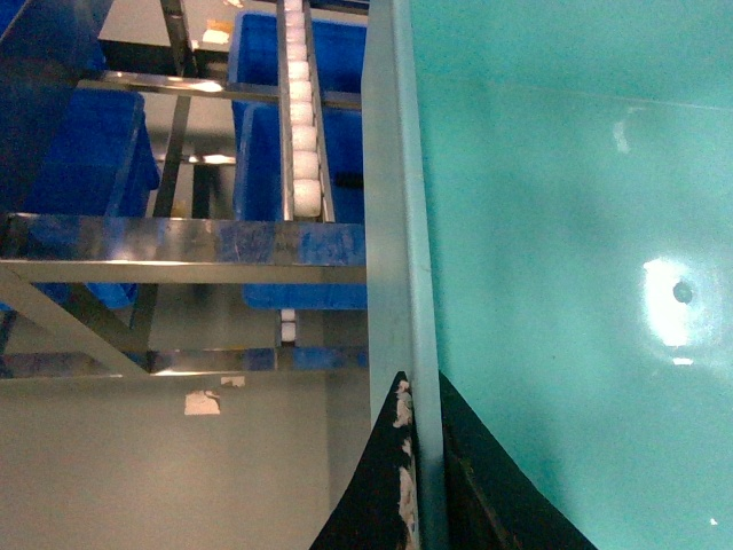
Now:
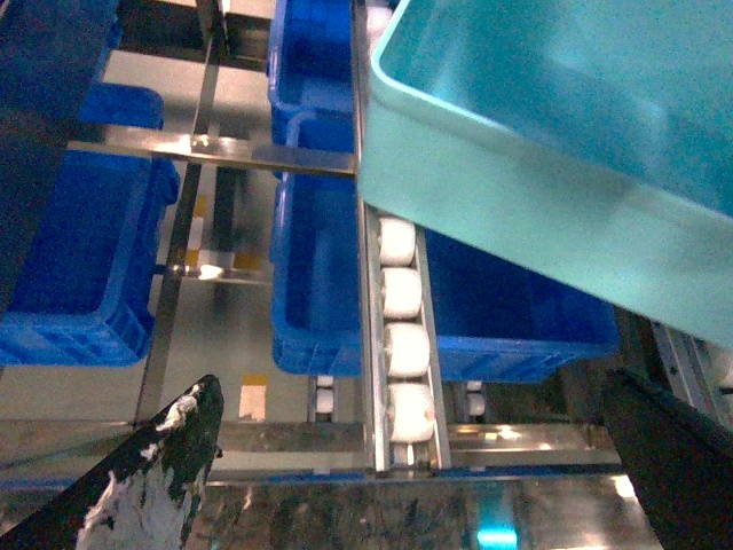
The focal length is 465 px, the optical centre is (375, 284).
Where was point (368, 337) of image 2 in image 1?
[283, 167]
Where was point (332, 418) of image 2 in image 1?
[295, 344]
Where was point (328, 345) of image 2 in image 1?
hidden
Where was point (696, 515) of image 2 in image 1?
on the gripper
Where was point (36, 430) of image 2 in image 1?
[44, 360]
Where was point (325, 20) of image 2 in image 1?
[274, 49]
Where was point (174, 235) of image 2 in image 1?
[156, 213]
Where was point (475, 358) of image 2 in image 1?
hidden
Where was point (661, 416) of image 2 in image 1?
on the gripper
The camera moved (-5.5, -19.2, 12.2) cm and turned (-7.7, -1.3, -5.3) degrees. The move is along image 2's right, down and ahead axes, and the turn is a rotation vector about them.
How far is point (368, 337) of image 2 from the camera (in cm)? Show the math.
Same point in image 1: (283, 167)
Lens distortion: small
Without the rotation = (283, 167) rotated by (7.7, 1.3, 5.3) degrees = (305, 90)
Parallax in y = 90 − 337 = -247 px
Pixels from centre = 90 − 284 = -194 px
Depth = (focal length × move down − pixels from centre × move ahead) / parallax = (465 × (-19.2) − (-194) × 12.2) / (-247) = (-8928 − (-2366.8)) / (-247) = -6561.2 / (-247) = 26.6 cm
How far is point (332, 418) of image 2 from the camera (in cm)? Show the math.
Same point in image 1: (295, 344)
Lens distortion: small
Without the rotation = (295, 344) rotated by (7.7, 1.3, 5.3) degrees = (304, 274)
Parallax in y = 274 − 418 = -144 px
Pixels from centre = 274 − 284 = -10 px
Depth = (focal length × move down − pixels from centre × move ahead) / parallax = (465 × (-19.2) − (-10) × 12.2) / (-144) = (-8928 − (-122)) / (-144) = -8806 / (-144) = 61.2 cm
